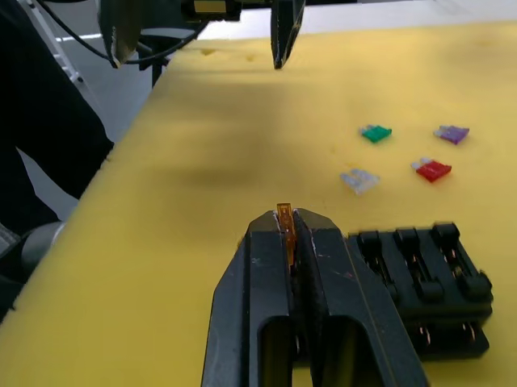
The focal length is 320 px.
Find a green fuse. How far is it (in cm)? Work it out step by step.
Position in the image: (376, 134)
Edges: (360, 132), (389, 135)
Apparent span = √((389 − 360)² + (135 − 132)²) = 29 px
Actual span ≈ 2.1 cm
Distance from the camera = focal length × actual span ÷ apparent span = 320 × 2.1 ÷ 29 = 23.2 cm
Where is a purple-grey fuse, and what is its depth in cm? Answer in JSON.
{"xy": [451, 134], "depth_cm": 22.5}
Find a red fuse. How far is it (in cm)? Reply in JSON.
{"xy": [431, 170], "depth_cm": 19.6}
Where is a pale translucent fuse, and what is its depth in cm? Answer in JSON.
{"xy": [359, 180], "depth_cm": 20.1}
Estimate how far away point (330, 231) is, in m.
0.078
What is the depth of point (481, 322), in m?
0.115
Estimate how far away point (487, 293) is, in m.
0.108
